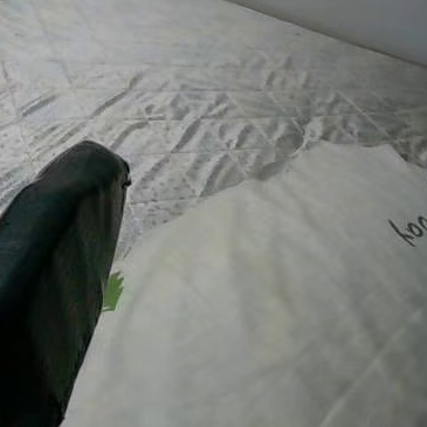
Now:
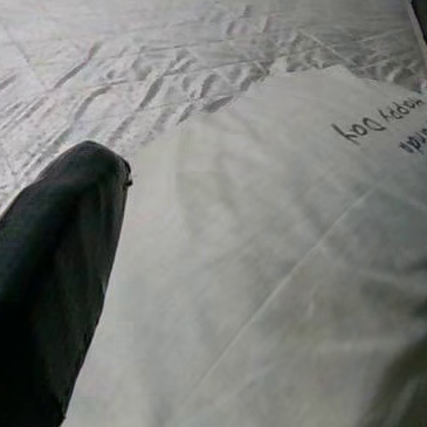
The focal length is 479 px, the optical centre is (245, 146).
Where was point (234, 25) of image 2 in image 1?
[274, 75]
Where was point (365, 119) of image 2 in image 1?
[420, 218]
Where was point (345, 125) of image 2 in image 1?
[401, 223]
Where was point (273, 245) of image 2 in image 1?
[329, 356]
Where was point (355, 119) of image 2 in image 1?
[410, 217]
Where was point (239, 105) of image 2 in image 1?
[291, 179]
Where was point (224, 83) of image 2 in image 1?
[260, 137]
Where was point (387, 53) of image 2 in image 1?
[422, 129]
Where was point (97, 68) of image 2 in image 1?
[136, 100]
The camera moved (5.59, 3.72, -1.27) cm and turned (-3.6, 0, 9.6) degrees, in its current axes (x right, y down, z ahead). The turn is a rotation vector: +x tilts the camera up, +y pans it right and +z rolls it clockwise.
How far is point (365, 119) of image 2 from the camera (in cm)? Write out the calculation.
Same point in image 1: (420, 218)
Lens distortion: small
Corrected for the turn = (420, 218) rotated by (3.6, 0, -9.6) degrees = (426, 158)
Disparity in x = 426 - 365 = 61 px
Pixels from centre = 426 - 245 = 181 px
Depth = (focal length * move right - pixels from centre * move ahead) / disparity = (479 * 5.59 - 181 * (-1.27)) / 61 = (2677.61 - (-229.87)) / 61 = 2907.48 / 61 = 47.7 cm
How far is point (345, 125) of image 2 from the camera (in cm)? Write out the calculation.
Same point in image 1: (401, 223)
Lens distortion: small
Corrected for the turn = (401, 223) rotated by (3.6, 0, -9.6) degrees = (408, 166)
Disparity in x = 408 - 345 = 63 px
Pixels from centre = 408 - 245 = 163 px
Depth = (focal length * move right - pixels from centre * move ahead) / disparity = (479 * 5.59 - 163 * (-1.27)) / 63 = (2677.61 - (-207.01)) / 63 = 2884.62 / 63 = 45.8 cm
